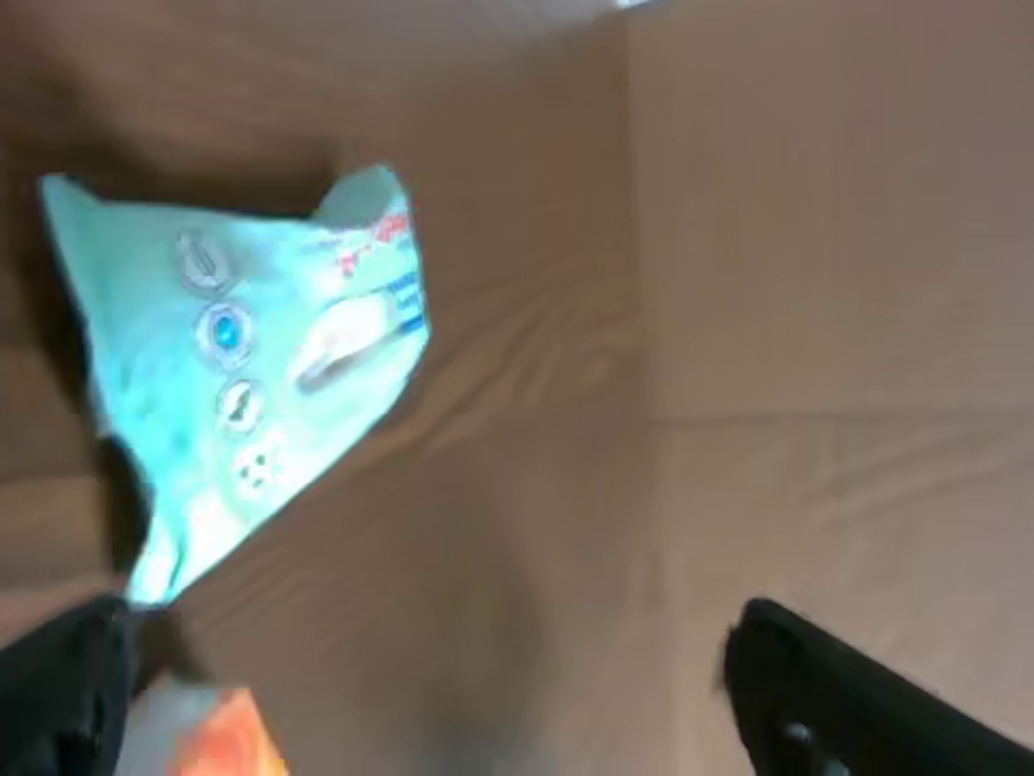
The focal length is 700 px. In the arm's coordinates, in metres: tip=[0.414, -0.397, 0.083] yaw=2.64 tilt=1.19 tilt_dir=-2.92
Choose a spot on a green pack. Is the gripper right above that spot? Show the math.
Green pack: pixel (253, 367)
Where the gripper would land: (35, 603)
Offset right in the image ≈ 0.024 m
Offset up in the image ≈ 0.048 m
Image right, in the arm's axes = (cos(yaw), sin(yaw)) = (cos(2.64), sin(2.64)) = (-0.877, 0.481)
Image up, in the arm's axes = (-sin(yaw), cos(yaw)) = (-0.481, -0.877)
Move = offset right × image right + offset up × image up = 0.024 × (-0.877, 0.481) + 0.048 × (-0.481, -0.877) = (-0.044, -0.031) m
Goal = tip + move = (0.414, -0.397) + (-0.044, -0.031) = (0.370, -0.428) m
Distance to move = √((-0.044)² + (-0.031)²) = 0.054 m
Lined up (within 0.02 m)? 0.054 ≥ 0.02, so no
